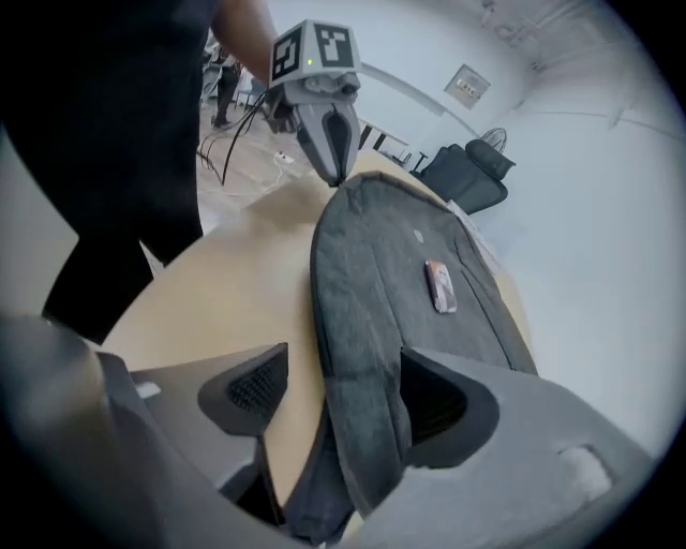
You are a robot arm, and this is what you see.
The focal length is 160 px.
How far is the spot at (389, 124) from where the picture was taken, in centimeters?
191.1 cm.
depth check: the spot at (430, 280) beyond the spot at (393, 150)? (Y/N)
N.
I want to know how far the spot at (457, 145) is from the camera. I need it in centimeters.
172.0 cm.
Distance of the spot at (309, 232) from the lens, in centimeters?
19.3 cm.
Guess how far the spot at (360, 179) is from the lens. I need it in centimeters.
21.9 cm.
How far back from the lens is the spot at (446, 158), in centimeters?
86.0 cm.
